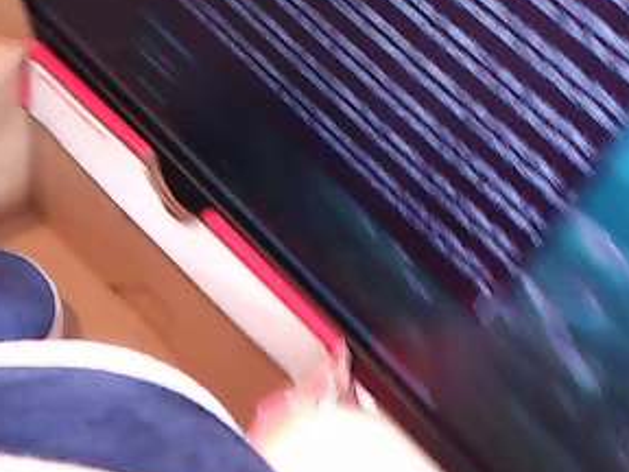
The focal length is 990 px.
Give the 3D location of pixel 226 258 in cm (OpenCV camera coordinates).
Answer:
(-3.8, 1.0, 42.5)

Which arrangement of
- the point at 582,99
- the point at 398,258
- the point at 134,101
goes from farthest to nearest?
the point at 134,101 → the point at 398,258 → the point at 582,99

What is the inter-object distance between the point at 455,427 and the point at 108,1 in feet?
0.75

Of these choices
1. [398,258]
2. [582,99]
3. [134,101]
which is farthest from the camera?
[134,101]

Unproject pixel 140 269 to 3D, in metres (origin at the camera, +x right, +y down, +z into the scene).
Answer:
(-0.084, 0.016, 0.480)

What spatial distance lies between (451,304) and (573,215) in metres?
0.06

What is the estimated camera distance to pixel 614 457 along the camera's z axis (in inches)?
13.26

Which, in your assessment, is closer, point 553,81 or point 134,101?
point 553,81

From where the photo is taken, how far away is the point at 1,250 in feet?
1.53

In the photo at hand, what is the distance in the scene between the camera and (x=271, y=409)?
0.43 metres

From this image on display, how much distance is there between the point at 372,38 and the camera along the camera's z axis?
34.2 centimetres

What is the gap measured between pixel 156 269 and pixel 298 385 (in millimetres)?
100

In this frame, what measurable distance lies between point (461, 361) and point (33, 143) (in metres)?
0.25

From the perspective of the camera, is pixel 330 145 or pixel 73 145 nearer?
pixel 330 145

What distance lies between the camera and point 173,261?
454mm

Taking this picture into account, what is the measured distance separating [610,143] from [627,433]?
3.92 inches

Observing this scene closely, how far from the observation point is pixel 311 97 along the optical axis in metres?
0.37

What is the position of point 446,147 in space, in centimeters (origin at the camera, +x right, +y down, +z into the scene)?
(4.4, -2.9, 33.8)

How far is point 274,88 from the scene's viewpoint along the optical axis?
0.38 m

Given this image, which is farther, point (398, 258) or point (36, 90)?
point (36, 90)

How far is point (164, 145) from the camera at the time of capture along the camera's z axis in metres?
0.44

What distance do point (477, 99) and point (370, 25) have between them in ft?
0.15

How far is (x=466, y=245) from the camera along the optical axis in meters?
0.35
